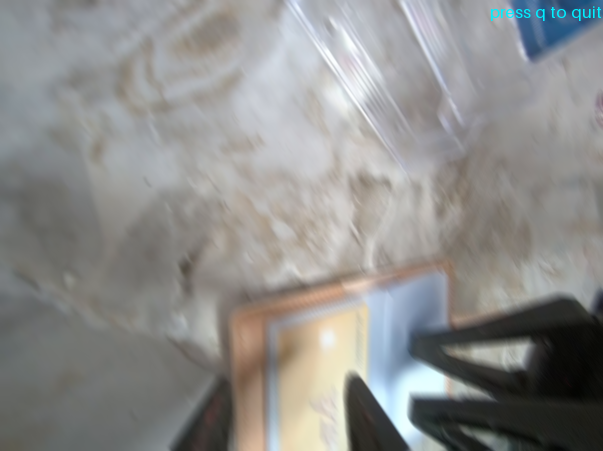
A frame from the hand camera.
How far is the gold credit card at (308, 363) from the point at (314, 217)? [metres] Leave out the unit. 0.061
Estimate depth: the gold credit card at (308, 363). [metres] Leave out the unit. 0.118
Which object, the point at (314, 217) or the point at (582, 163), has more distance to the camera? point at (582, 163)
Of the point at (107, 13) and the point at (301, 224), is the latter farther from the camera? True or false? True.
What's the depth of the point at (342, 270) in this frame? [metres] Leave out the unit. 0.138
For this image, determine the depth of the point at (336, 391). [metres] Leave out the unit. 0.128
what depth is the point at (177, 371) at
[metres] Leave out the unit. 0.093
